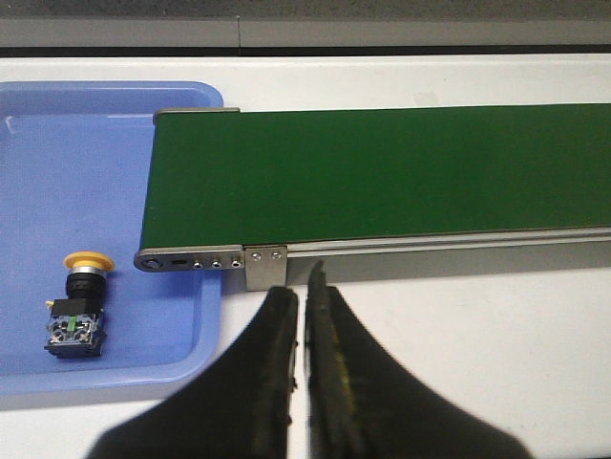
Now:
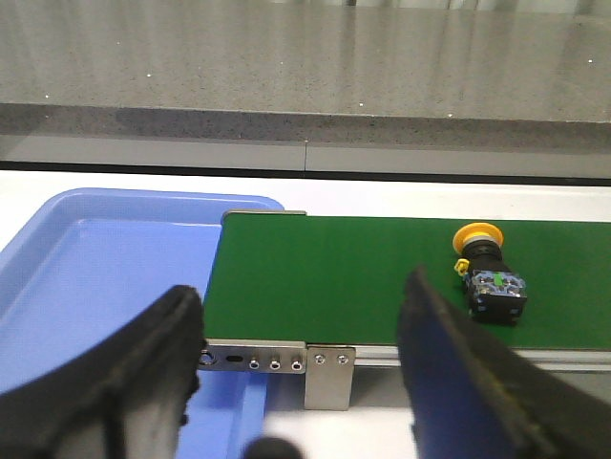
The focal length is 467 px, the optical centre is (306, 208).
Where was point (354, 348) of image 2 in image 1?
[286, 246]
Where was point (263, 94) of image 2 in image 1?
out of view
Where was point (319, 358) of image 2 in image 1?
[255, 255]
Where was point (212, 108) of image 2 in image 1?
out of view
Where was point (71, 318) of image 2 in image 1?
[19, 224]
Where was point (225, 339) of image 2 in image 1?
[168, 248]
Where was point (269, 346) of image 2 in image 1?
[210, 251]
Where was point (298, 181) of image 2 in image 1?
[233, 59]
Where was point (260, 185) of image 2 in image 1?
[193, 67]
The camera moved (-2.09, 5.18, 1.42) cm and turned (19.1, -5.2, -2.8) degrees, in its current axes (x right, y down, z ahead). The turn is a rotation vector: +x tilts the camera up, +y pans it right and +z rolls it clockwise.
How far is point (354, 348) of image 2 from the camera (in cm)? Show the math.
In image 1: (286, 246)
Lens distortion: small
Corrected for the turn = (286, 246) rotated by (-19.1, 5.2, 2.8) degrees = (323, 413)
Parallax in y = 413 − 348 = 65 px
Pixels from centre = 413 − 208 = 205 px
Depth = (focal length × move down − pixels from centre × move ahead) / parallax = (467 × 5.18 − 205 × 1.42) / 65 = (2419.06 − 291.1) / 65 = 2127.96 / 65 = 32.7 cm
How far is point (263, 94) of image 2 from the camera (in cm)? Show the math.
In image 1: out of view, so can't triangulate
Estimated depth ≈ 62.4 cm
